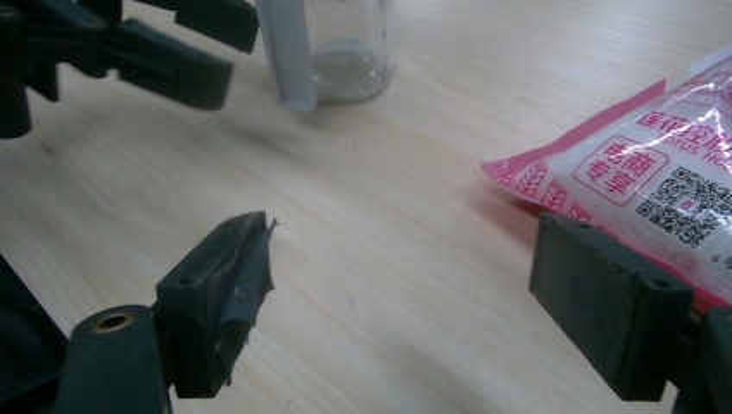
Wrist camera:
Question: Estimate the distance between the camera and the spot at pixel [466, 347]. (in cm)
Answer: 14.6 cm.

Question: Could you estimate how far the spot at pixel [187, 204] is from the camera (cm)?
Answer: 20.3 cm.

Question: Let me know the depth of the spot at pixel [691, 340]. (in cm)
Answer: 6.5 cm.

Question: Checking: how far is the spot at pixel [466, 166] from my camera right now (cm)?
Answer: 20.7 cm.

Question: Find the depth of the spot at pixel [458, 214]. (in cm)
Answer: 18.7 cm.

